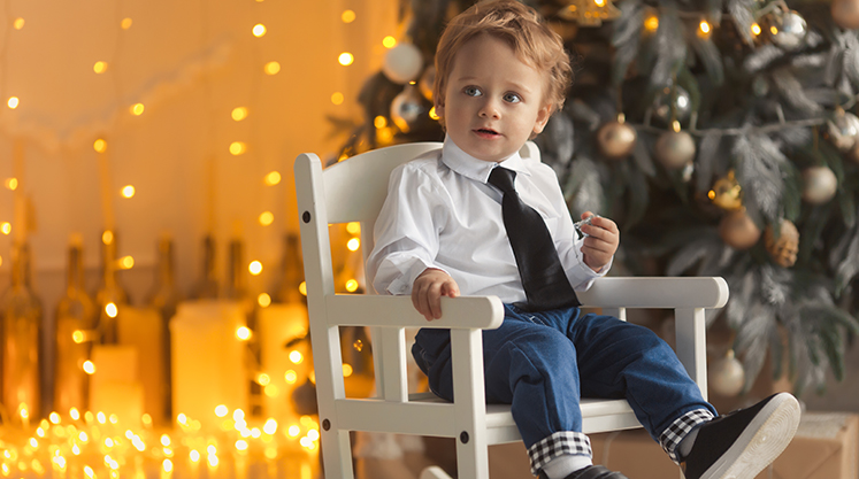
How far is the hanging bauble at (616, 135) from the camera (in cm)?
283.9
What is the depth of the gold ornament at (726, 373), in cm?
289.2
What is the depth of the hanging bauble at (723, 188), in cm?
288.5
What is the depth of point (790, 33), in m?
2.839
